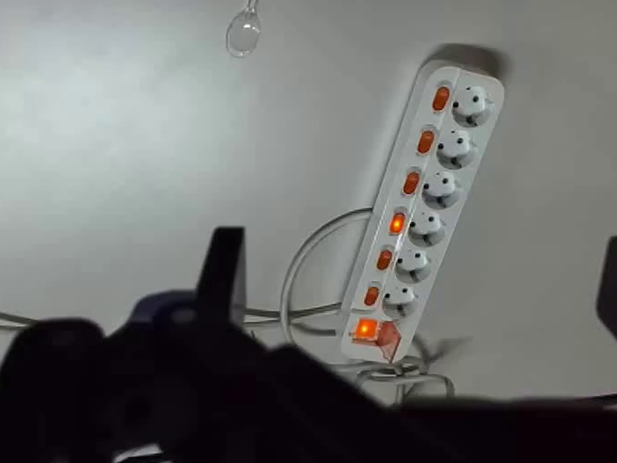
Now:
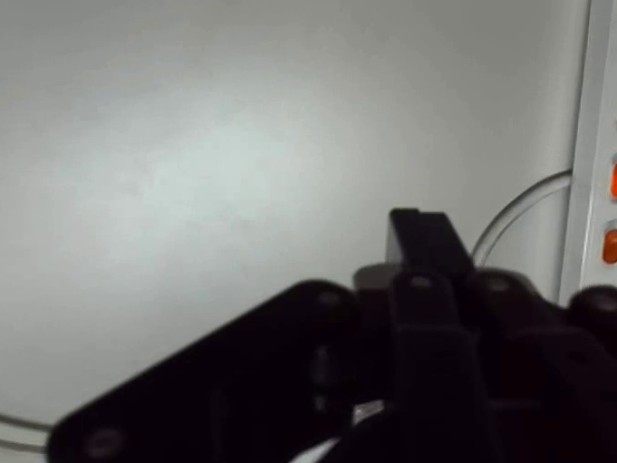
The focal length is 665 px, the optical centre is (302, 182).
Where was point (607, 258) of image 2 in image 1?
[378, 267]
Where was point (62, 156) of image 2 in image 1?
[42, 124]
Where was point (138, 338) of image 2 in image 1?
[61, 257]
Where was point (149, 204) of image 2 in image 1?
[95, 169]
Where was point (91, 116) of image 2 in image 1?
[71, 103]
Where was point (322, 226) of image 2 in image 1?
[209, 209]
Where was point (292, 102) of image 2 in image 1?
[210, 127]
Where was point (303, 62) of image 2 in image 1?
[224, 105]
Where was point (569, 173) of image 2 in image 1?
[371, 210]
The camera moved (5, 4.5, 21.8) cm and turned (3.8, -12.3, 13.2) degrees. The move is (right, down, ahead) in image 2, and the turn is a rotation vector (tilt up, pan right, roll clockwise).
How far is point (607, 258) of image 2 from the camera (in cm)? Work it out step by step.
In image 1: (378, 267)
Lens distortion: small
Corrected for the turn = (378, 267) rotated by (-3.8, 12.3, -13.2) degrees = (553, 280)
Parallax in x = 553 - 607 = -54 px
Pixels from centre = 553 - 302 = 251 px
Depth = (focal length · move right - pixels from centre · move ahead) / parallax = (665 · 5 - 251 · 21.8) / (-54) = (3325 - 5471.8) / (-54) = -2146.8 / (-54) = 39.8 cm
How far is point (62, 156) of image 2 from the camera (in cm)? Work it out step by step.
In image 1: (42, 124)
Lens distortion: small
Corrected for the turn = (42, 124) rotated by (-3.8, 12.3, -13.2) degrees = (194, 212)
Parallax in x = 194 - 62 = 132 px
Pixels from centre = 194 - 302 = -108 px
Depth = (focal length · move right - pixels from centre · move ahead) / parallax = (665 · 5 - (-108) · 21.8) / 132 = (3325 - (-2354.4)) / 132 = 5679.4 / 132 = 43.0 cm
